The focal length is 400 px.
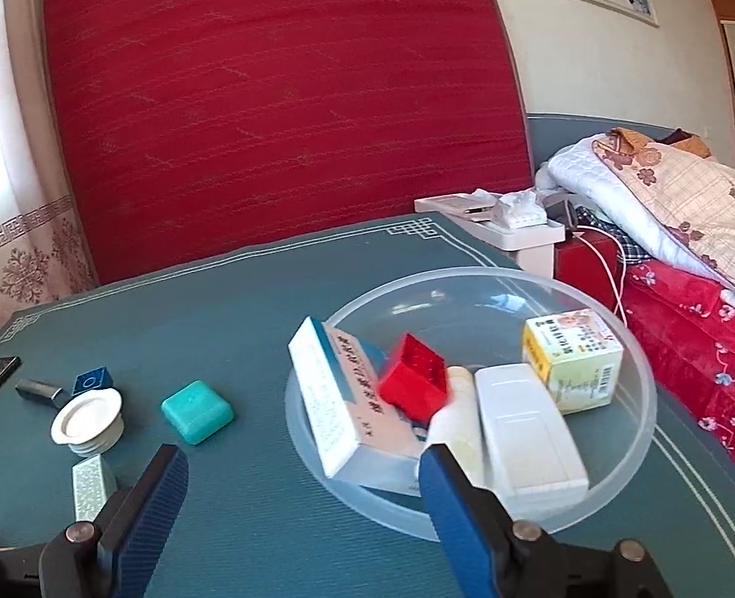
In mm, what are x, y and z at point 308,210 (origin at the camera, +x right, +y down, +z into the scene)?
(-192, -298, 1315)

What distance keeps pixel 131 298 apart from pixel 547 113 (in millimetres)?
1976

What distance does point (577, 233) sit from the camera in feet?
3.45

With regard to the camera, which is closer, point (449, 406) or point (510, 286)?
point (449, 406)

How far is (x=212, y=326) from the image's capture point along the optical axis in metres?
0.39

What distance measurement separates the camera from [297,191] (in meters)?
1.29

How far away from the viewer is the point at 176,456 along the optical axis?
0.313 ft

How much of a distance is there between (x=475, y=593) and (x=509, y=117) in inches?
67.19

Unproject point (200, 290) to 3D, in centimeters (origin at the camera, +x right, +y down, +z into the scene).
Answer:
(-20.9, -1.3, 47.7)

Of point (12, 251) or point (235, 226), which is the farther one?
point (235, 226)

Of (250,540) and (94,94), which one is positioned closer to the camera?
(250,540)

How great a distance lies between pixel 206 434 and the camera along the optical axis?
0.791 ft

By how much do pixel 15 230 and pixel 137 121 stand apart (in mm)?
596

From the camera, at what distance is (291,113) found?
3.987ft

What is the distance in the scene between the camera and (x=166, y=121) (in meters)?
1.10

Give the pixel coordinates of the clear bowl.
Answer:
(630, 442)

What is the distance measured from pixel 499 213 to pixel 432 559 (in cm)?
90.9

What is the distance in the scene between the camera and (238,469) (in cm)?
21.9
